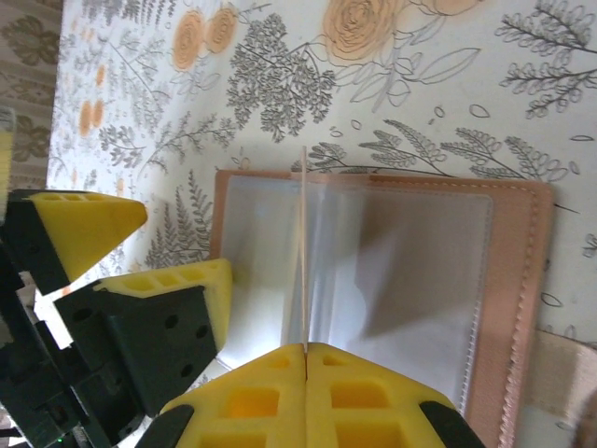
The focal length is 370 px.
- the card holder near (x=410, y=262) range from camera: 5 inches
- camera depth of the table near (x=448, y=84): 5 inches
- the spot at (x=478, y=119) depth (from camera): 5 inches
- the spot at (x=177, y=85) depth from viewpoint: 10 inches
- measured depth of the spot at (x=514, y=101): 4 inches
